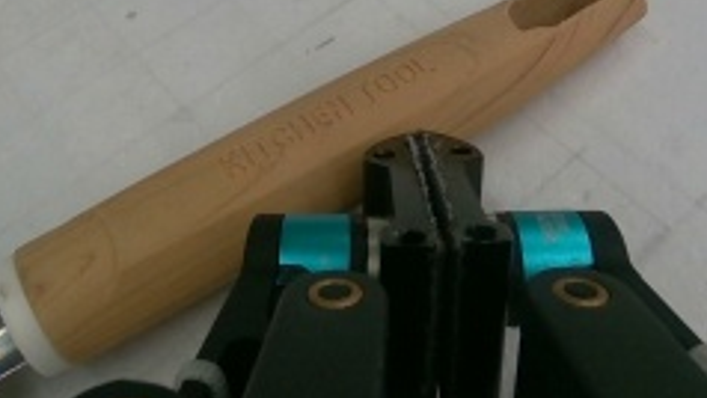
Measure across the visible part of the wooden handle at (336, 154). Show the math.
True span ≈ 1.7 cm
Opposite edges: (304, 96), (358, 192)
Apparent span = √((358 - 304)² + (192 - 96)²) = 110 px
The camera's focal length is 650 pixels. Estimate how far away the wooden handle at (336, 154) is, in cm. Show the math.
Depth = focal length · true span / apparent span = 650 · 1.7 / 110 = 10.0 cm
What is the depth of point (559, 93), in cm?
12.4
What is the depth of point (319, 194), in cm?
9.4
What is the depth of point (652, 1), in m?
0.134
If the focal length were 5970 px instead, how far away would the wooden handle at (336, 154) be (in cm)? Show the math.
Depth = focal length · true span / apparent span = 5970 · 1.7 / 110 = 92.3 cm
